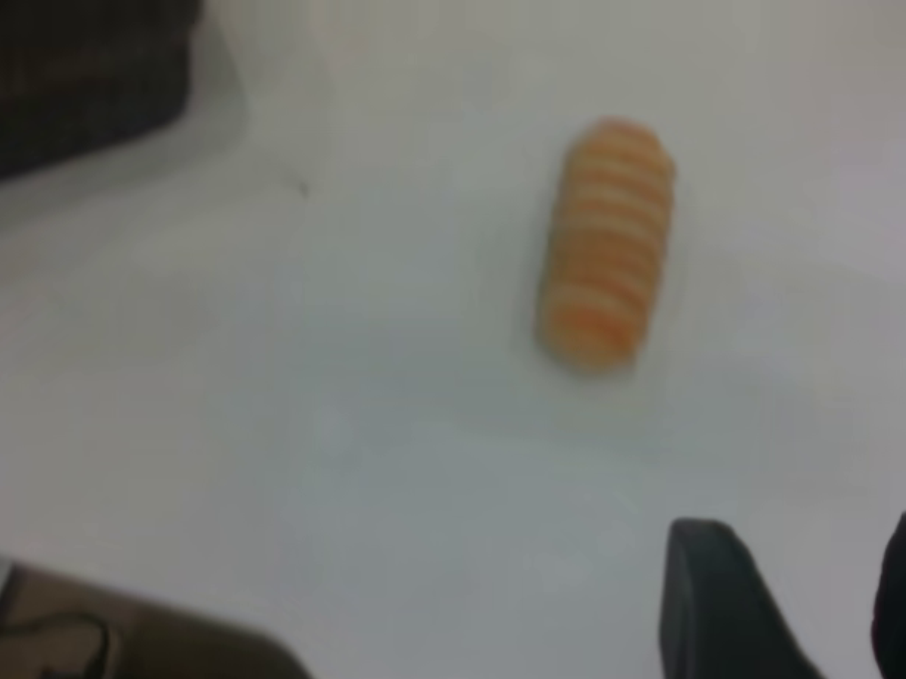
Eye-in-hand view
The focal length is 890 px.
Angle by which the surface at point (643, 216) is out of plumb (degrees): 67
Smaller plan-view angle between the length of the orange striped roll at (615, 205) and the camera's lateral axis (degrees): 76
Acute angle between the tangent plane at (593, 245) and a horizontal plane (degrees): 7
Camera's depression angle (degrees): 64
